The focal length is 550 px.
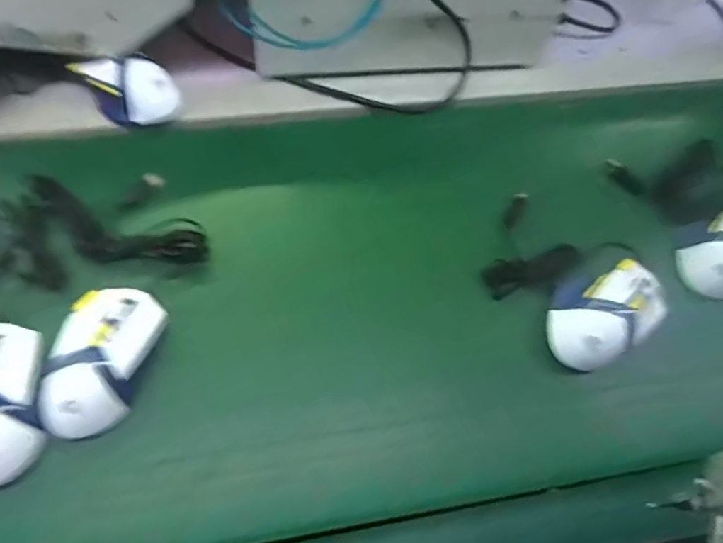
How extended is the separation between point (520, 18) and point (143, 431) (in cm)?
55.4

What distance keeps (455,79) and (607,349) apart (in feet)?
1.108

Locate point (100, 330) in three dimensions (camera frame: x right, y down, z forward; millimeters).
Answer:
(-203, 46, 431)

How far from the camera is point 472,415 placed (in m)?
0.535

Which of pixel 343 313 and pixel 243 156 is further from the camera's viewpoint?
pixel 243 156

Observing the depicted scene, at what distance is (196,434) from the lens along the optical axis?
0.496m

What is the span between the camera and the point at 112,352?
42.9cm

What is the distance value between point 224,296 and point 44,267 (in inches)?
6.20

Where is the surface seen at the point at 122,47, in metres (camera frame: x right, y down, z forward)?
(-0.238, -0.222, 0.548)

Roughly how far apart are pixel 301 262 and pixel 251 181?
0.713ft

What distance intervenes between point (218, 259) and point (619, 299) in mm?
370

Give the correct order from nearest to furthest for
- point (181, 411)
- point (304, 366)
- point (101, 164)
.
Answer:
point (181, 411)
point (304, 366)
point (101, 164)

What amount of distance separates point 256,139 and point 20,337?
1.232 ft

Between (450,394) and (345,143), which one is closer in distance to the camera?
(450,394)

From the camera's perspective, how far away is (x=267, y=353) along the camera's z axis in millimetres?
546

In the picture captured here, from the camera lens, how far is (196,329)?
1.713ft

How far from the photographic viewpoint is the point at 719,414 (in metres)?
0.556

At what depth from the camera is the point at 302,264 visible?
562 mm

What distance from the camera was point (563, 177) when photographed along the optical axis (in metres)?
0.597

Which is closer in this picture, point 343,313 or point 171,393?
point 171,393

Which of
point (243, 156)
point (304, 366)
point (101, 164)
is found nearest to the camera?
point (304, 366)

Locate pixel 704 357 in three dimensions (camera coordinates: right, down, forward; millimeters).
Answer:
(345, 87, 556)

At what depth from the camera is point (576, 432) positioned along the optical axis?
0.522 metres
